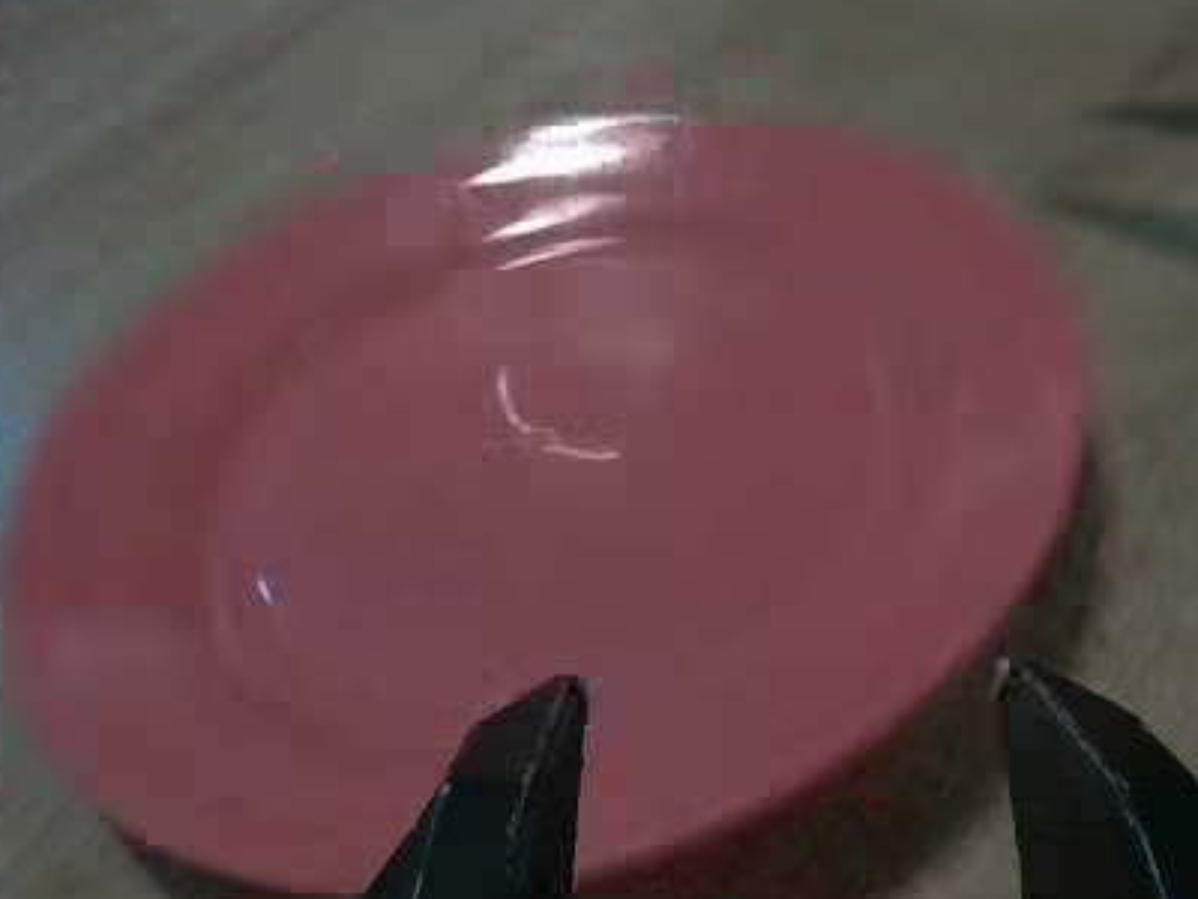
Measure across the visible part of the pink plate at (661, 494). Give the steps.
Real size ≈ 19.8 cm
Edge pixels: (12, 526), (1077, 474)
Size in pixels = √((1077 − 12)² + (526 − 474)²) = 1066 px
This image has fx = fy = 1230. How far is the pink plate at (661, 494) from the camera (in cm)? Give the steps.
Distance = focal length × real size / size in pixels = 1230 × 19.8 / 1066 = 22.8 cm
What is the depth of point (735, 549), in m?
0.21
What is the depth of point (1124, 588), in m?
0.20
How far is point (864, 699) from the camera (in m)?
0.17
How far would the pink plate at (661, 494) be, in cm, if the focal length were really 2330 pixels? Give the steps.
Distance = focal length × real size / size in pixels = 2330 × 19.8 / 1066 = 43.3 cm
